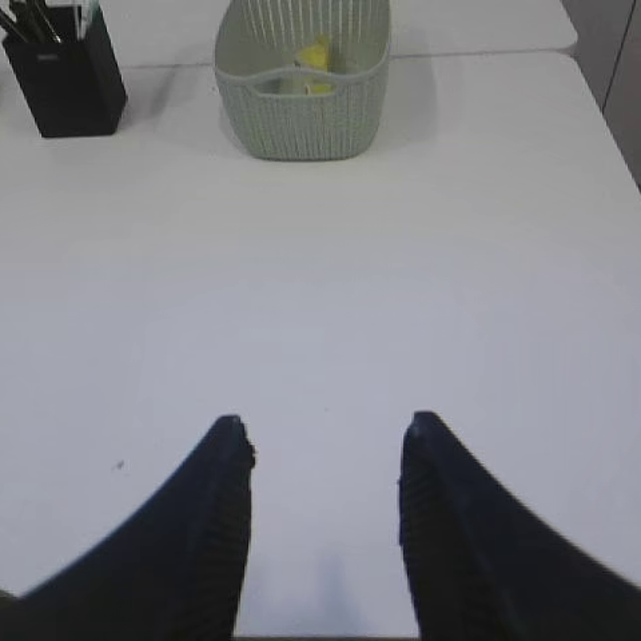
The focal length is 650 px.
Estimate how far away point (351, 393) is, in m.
0.44
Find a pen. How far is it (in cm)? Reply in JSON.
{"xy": [11, 30], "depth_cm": 60.0}
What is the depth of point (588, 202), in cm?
55.0
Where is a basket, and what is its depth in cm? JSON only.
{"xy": [329, 126], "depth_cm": 57.3}
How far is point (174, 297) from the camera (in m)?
0.50
